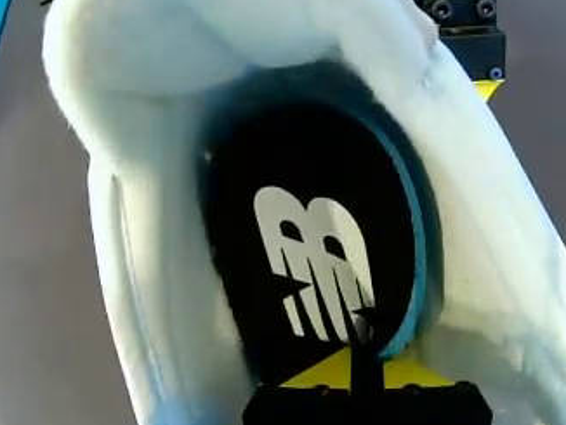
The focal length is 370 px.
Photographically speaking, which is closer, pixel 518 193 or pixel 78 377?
pixel 518 193

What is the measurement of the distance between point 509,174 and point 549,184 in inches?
4.03

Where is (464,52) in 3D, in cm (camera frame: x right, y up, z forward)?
(4.3, 4.0, 7.6)

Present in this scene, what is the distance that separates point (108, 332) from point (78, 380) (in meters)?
0.04

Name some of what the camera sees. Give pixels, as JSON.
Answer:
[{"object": "black insole", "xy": [313, 219]}, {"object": "shoe", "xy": [164, 45]}]

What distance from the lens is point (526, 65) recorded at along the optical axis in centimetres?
12.9

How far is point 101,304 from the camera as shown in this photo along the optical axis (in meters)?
0.16

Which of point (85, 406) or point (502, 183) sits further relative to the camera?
point (85, 406)

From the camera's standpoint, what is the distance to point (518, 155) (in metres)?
0.13

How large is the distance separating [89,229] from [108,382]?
75mm

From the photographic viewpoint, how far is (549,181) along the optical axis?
123mm

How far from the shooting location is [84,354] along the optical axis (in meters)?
0.16

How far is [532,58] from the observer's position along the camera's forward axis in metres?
0.13

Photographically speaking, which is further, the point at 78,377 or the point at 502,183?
the point at 78,377

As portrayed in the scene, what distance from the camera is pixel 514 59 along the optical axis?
0.13 metres

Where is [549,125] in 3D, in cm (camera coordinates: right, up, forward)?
(11.3, 3.9, 12.5)

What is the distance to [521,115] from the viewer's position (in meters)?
0.13

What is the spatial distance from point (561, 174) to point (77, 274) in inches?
9.14
